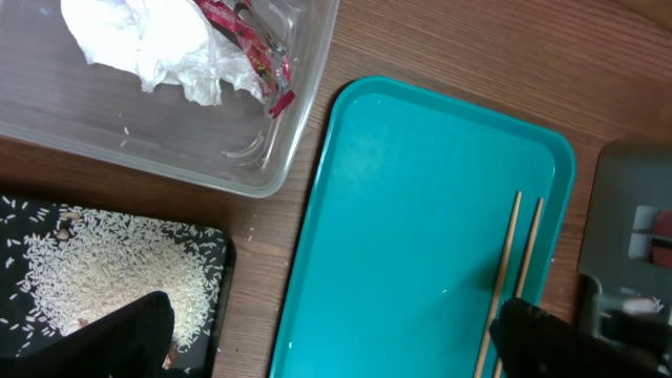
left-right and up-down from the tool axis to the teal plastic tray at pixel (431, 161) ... 10 cm right, 6 cm down.
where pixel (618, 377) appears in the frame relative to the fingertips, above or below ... Below.
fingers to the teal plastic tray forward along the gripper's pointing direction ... 28 cm.
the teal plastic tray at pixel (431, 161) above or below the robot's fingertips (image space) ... Above.
